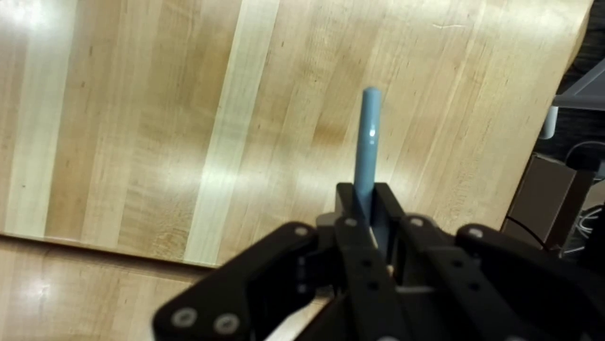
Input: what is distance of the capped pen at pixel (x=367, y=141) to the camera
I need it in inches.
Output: The camera is 6.4 inches from the capped pen at pixel (x=367, y=141).
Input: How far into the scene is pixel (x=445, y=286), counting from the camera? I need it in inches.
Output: About 3.5 inches.
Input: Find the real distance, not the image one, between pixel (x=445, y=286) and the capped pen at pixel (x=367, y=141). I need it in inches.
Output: Looks like 3.4 inches.
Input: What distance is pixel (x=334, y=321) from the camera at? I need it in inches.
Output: It's about 3.3 inches away.
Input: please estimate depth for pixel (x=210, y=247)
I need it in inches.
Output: It's about 11.3 inches away.
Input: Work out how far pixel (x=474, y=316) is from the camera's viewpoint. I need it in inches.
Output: Depth: 3.0 inches.
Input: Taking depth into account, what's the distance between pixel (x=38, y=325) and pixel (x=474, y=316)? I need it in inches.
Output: Just about 13.1 inches.
